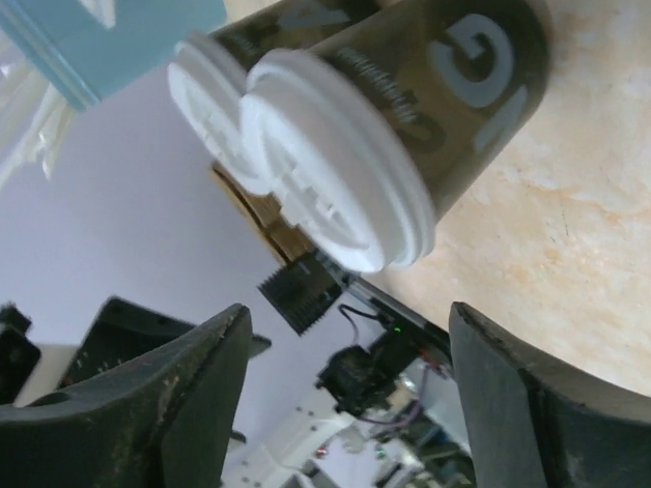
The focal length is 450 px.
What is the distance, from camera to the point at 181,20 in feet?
1.30

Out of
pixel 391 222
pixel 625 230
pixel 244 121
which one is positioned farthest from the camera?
pixel 625 230

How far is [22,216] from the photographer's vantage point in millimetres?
698

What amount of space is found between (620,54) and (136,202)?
0.74 metres

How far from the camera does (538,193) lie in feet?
0.74

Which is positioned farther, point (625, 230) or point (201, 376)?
point (625, 230)

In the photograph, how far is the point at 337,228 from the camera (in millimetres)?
170

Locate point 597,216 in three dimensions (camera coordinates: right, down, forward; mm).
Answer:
(128, -13, 200)

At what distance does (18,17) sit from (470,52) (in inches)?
13.67

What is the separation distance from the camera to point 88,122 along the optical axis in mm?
702

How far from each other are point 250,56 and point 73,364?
0.23 m

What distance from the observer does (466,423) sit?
119 mm

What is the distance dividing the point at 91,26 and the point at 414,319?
1.552ft

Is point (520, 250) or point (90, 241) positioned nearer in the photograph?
point (520, 250)

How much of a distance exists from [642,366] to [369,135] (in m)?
0.24

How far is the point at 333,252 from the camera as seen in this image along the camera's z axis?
18.7cm

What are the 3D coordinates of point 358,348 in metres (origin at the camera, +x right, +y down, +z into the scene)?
(0.049, 0.153, 0.653)

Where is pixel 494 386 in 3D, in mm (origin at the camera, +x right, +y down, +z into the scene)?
(37, 31, 95)

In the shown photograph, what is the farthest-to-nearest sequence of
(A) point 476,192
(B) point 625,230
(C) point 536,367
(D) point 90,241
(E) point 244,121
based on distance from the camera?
1. (D) point 90,241
2. (A) point 476,192
3. (B) point 625,230
4. (E) point 244,121
5. (C) point 536,367

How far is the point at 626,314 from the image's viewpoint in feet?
0.76

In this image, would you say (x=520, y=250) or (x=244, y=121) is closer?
(x=244, y=121)

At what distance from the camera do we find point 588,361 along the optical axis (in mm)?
299

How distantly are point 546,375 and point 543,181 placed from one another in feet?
0.53
